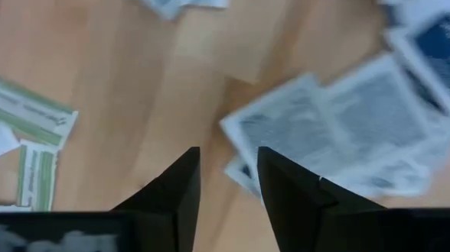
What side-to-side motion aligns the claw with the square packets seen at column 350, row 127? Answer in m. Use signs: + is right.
+0.058
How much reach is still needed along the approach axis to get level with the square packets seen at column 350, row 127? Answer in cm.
1.6
